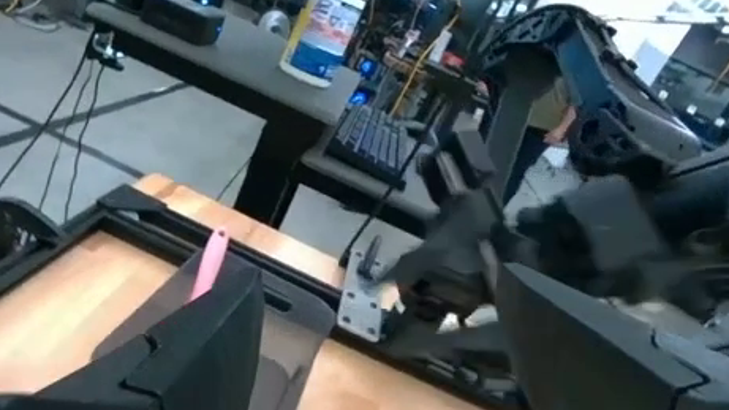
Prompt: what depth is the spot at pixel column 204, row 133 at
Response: Approx. 314 centimeters

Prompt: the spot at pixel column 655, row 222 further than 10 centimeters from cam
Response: Yes

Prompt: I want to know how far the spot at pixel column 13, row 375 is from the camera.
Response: Approx. 36 centimeters

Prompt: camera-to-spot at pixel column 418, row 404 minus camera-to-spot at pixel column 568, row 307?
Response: Approx. 45 centimeters

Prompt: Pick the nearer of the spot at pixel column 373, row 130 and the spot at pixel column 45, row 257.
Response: The spot at pixel column 45, row 257

